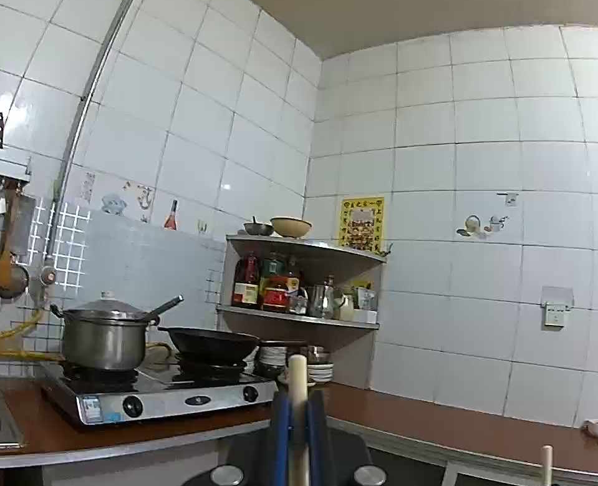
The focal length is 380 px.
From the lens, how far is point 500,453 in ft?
2.90

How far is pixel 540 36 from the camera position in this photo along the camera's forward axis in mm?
1553

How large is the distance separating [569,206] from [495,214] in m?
0.35

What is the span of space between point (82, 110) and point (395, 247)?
148.9 cm

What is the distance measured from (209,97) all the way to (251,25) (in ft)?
1.94

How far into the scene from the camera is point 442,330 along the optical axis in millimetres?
1604

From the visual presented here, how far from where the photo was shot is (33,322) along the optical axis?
100.7cm

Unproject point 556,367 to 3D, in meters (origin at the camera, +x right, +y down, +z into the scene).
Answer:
(1.067, 0.469, 1.262)

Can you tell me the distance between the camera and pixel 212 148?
1691mm

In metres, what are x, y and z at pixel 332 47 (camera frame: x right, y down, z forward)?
(0.215, -1.278, 2.260)

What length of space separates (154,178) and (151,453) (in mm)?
1028

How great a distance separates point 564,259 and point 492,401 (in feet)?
2.24

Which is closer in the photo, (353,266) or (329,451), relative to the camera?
(329,451)

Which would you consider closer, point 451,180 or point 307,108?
point 451,180

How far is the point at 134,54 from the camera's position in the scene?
4.378ft

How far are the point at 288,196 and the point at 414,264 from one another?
78.5cm

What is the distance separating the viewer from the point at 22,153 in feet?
3.30

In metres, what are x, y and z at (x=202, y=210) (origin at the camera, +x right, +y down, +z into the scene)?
(-0.418, -0.148, 1.651)

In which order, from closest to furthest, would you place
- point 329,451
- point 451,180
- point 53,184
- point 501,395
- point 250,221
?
point 329,451 < point 53,184 < point 501,395 < point 451,180 < point 250,221

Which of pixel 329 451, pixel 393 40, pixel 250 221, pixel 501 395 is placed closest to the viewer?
pixel 329 451

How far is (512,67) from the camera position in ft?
5.35

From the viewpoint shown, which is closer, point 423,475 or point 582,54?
point 423,475

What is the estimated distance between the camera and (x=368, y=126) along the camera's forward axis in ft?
6.84
